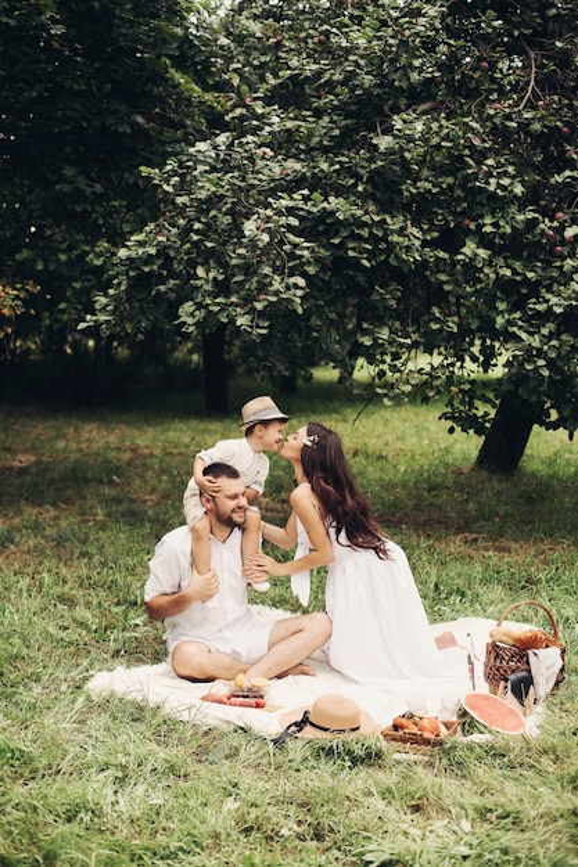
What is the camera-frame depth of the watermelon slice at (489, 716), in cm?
448.8
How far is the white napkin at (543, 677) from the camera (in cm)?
478.9
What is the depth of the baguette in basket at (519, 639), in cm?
484.0
